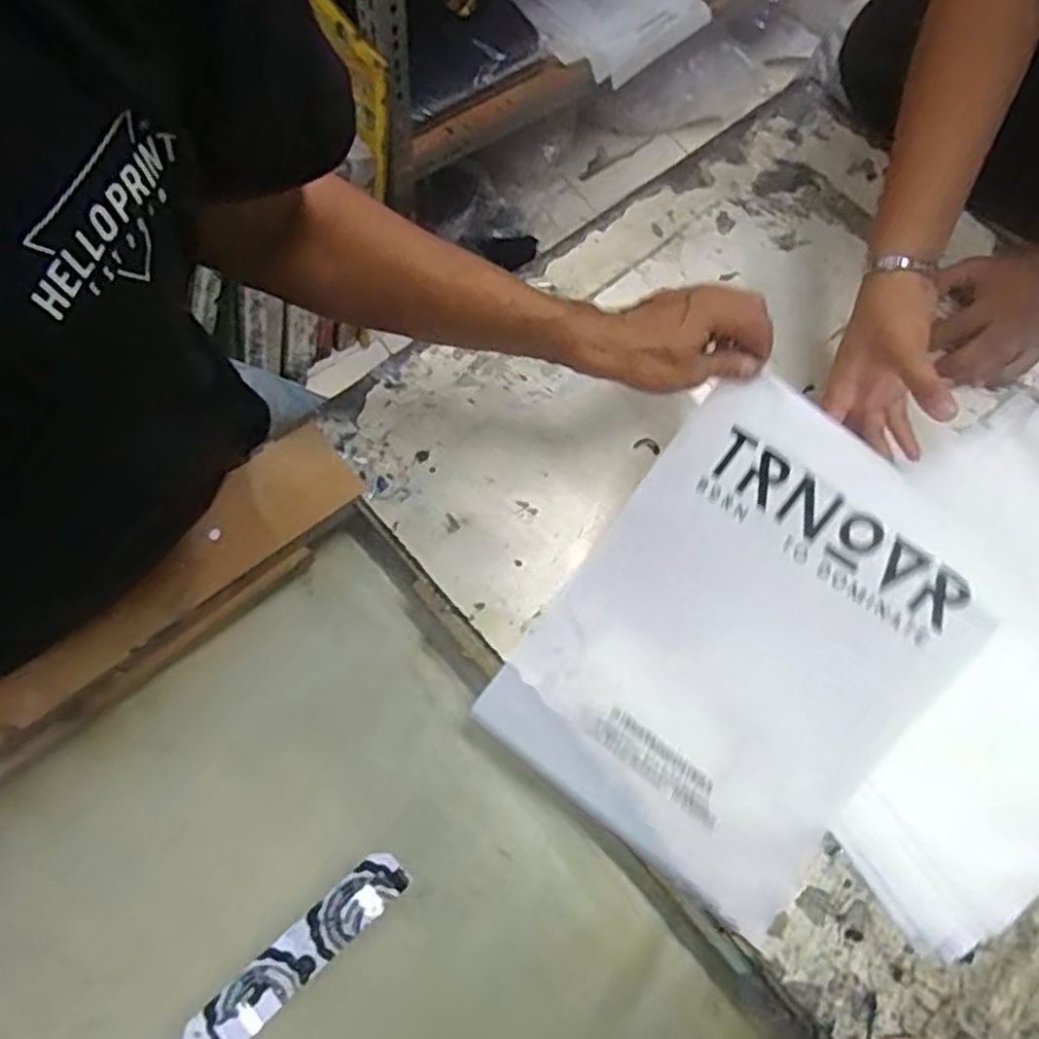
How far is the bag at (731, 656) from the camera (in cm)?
52.2
